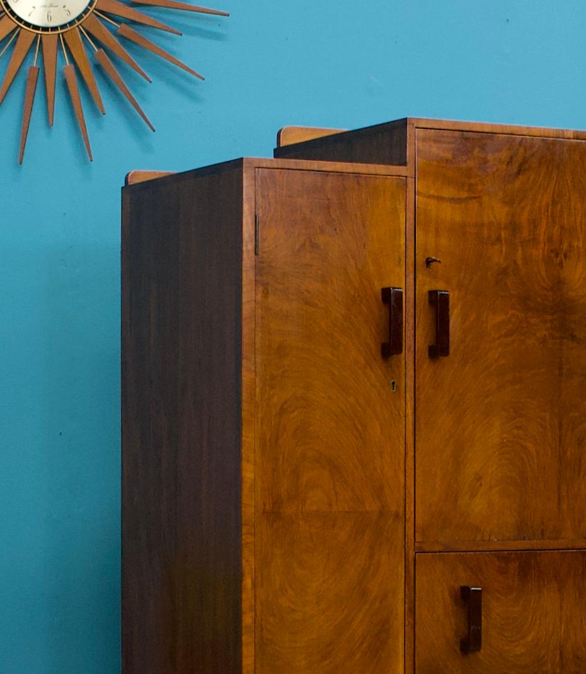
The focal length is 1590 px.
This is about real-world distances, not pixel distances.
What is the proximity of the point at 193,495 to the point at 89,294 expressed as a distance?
0.87 m

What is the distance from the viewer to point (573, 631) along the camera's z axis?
299cm

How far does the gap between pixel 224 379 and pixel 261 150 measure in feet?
3.29

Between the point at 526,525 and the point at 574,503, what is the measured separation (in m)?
0.11

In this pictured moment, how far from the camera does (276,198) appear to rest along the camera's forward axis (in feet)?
9.27

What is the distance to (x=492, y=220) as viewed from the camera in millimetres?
2965

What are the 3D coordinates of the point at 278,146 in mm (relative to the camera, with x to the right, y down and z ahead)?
(-29, -391, 3283)

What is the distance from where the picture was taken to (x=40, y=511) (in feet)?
12.0

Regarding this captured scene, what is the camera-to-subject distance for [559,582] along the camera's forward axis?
2.99m

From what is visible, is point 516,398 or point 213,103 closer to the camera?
point 516,398

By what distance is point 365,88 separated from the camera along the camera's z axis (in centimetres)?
373

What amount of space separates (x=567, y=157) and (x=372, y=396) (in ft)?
1.98

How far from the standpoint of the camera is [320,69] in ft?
12.2

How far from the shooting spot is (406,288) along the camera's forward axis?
2915 millimetres

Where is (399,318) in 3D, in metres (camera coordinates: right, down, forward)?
(0.19, -0.03, 2.88)

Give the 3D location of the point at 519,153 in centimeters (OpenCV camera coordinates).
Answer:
(43, -35, 298)

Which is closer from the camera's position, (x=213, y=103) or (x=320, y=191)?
(x=320, y=191)

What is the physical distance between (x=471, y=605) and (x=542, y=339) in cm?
52

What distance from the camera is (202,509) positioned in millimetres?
2924

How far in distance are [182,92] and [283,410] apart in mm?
1152
